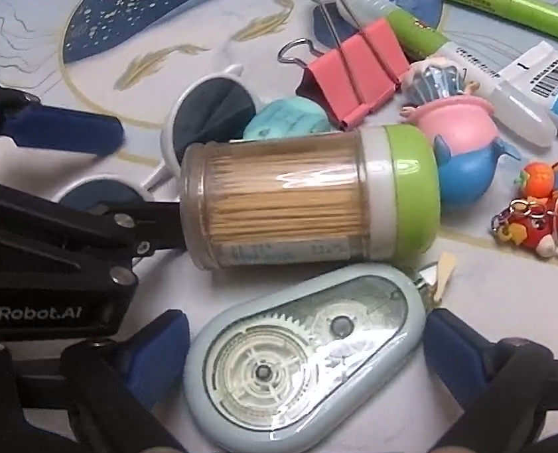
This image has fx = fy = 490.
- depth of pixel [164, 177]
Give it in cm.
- ~21.3 centimeters
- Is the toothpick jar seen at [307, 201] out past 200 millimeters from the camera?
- no
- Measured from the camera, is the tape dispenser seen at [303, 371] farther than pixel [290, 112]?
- no
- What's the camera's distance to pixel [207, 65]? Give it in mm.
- ~252 millimeters
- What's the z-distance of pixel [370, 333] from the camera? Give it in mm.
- ~153 millimeters
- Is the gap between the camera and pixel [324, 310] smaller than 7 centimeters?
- no
